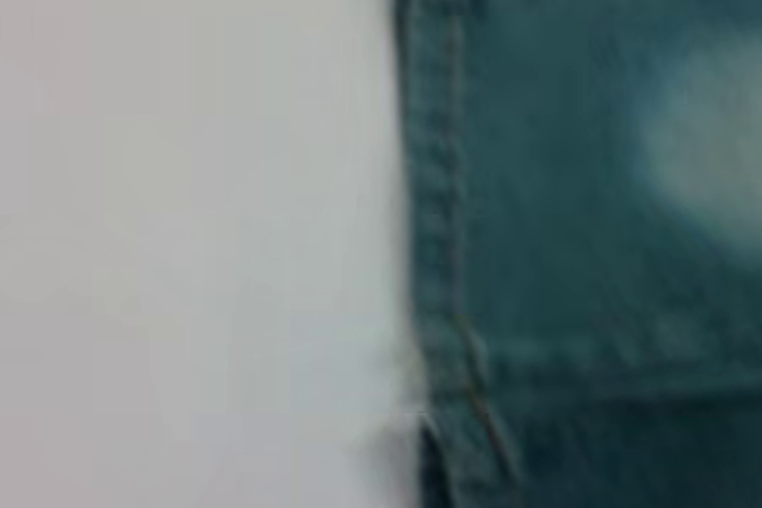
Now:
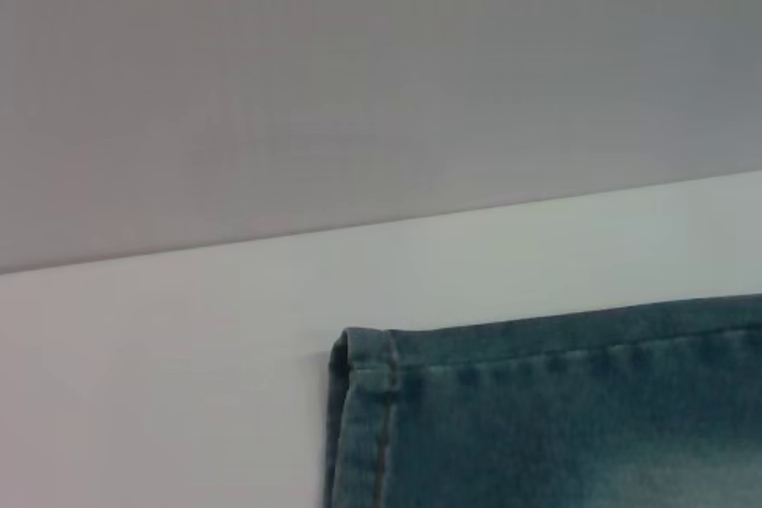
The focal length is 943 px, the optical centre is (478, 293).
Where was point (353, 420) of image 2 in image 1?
[420, 30]
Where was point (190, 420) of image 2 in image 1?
[259, 39]
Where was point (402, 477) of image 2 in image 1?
[474, 79]
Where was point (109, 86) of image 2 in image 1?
out of view
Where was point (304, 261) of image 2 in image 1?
out of view
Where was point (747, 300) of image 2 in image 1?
out of view
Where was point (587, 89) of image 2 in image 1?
out of view
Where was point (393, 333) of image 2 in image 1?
out of view
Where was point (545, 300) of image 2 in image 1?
out of view
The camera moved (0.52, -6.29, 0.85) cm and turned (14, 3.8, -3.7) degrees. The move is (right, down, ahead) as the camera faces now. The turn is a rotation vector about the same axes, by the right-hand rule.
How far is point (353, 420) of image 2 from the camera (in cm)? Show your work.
In image 1: (420, 30)
Lens distortion: small
With the camera's turn undone = (420, 30) rotated by (-14, -3.8, 3.7) degrees = (369, 261)
Disparity in y = 261 - 420 = -159 px
Pixels from centre = 261 - 293 = -32 px
Depth = (focal length * move down - pixels from centre * move ahead) / disparity = (943 * (-6.29) - (-32) * 0.85) / (-159) = (-5931.47 - (-27.2)) / (-159) = -5904.27 / (-159) = 37.1 cm
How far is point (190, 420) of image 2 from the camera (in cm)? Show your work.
In image 1: (259, 39)
Lens distortion: small
With the camera's turn undone = (259, 39) rotated by (-14, -3.8, 3.7) degrees = (210, 258)
Disparity in y = 258 - 420 = -162 px
Pixels from centre = 258 - 293 = -35 px
Depth = (focal length * move down - pixels from centre * move ahead) / disparity = (943 * (-6.29) - (-35) * 0.85) / (-162) = (-5931.47 - (-29.75)) / (-162) = -5901.72 / (-162) = 36.4 cm
